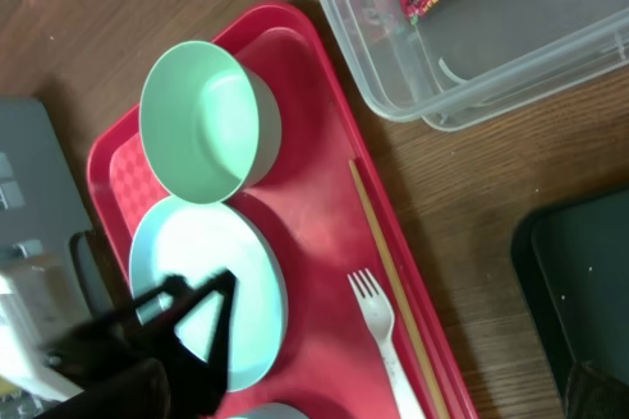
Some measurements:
> Must the light blue bowl at x=194, y=240 go left or right to be in the horizontal centre of the picture? Answer in JSON.
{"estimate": "right"}
> From the light blue bowl at x=194, y=240 to the white fork at x=376, y=308: what is the 3D move in camera-relative left/right, up/down and forward/back? Answer in metres. Count right and down and forward as positive. Answer in JSON.
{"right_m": 0.166, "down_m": 0.049, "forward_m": -0.072}
